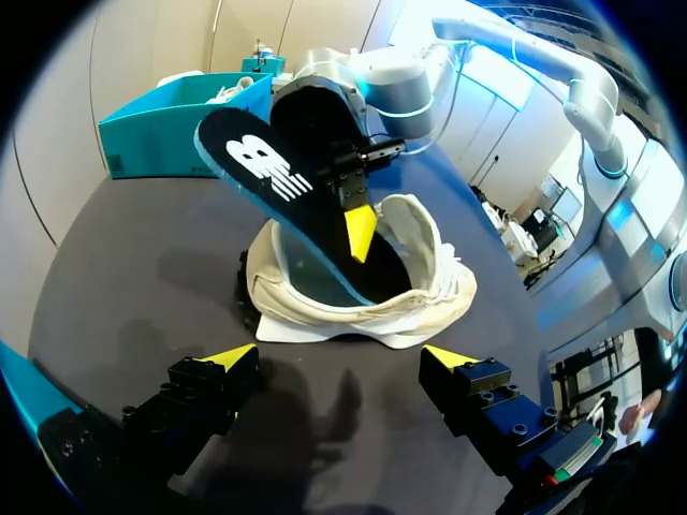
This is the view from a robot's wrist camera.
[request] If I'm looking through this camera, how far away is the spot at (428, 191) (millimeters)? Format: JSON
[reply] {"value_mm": 493}
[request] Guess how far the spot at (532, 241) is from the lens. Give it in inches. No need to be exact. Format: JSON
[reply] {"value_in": 70}
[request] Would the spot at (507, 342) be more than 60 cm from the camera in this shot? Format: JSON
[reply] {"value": false}
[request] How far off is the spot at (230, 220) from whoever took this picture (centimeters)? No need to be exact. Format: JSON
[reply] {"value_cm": 29}
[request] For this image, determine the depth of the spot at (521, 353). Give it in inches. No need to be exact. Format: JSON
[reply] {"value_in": 11}
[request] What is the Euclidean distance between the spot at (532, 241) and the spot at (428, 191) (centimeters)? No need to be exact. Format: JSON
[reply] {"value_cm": 224}
